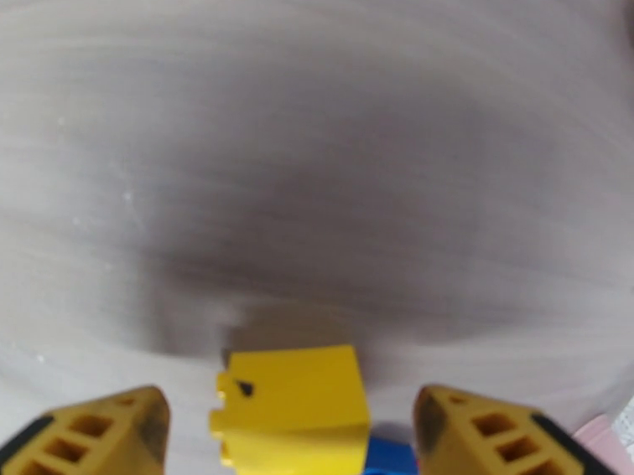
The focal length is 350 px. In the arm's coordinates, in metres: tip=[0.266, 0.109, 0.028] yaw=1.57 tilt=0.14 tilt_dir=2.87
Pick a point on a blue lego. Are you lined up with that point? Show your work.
Blue lego: at (390, 466)
Going straight down, the gripper lands at: (302, 408)
Offset right in the picture ≈ 0.036 m
Offset up in the picture ≈ -0.051 m
Picture right, in the arm's axes = (cos(yaw), sin(yaw)) = (cos(1.57), sin(1.57)) = (0.001, 1.000)
Picture up, in the arm's axes = (-sin(yaw), cos(yaw)) = (-1.000, 0.001)
Move = offset right * picture right + offset up * picture up = 0.036 * (0.001, 1.000) + (-0.051) * (-1.000, 0.001) = (0.051, 0.036) m
New position = tip + move = (0.266, 0.109) + (0.051, 0.036) = (0.317, 0.145) m
Distance to move = sqrt(0.051^2 + 0.036^2) = 0.062 m
Lined up (within 0.02 m)? 0.062 >= 0.02, so no
